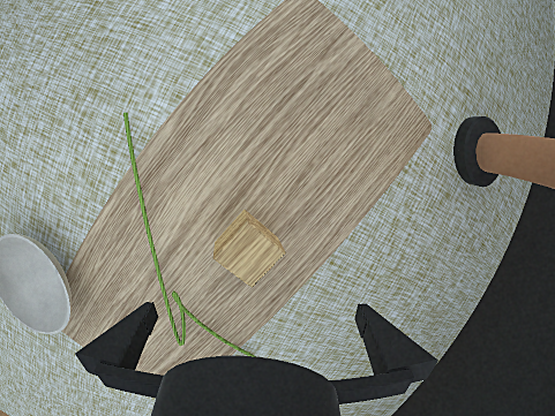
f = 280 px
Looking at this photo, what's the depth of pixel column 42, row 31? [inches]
6.8 inches.
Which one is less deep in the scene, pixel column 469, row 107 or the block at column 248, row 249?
The block at column 248, row 249 is closer to the camera.
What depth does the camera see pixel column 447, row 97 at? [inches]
Approximately 10.6 inches.
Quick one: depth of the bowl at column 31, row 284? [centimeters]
About 22.5 centimeters.
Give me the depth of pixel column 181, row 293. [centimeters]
26.3 centimeters from the camera.
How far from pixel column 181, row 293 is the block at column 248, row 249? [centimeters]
About 10.3 centimeters.
